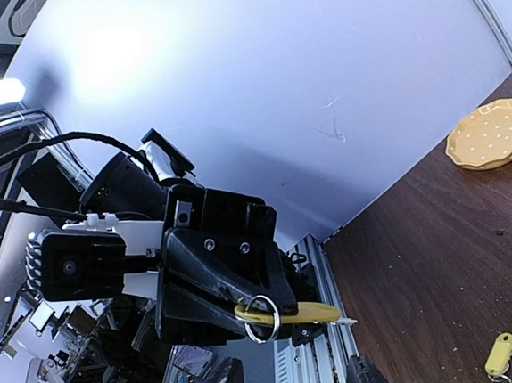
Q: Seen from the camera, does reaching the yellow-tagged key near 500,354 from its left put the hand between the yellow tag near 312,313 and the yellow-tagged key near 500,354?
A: yes
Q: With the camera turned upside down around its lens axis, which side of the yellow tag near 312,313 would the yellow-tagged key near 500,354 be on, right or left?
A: left
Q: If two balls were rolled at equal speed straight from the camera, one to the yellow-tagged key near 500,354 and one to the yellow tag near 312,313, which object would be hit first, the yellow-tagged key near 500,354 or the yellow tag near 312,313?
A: the yellow tag
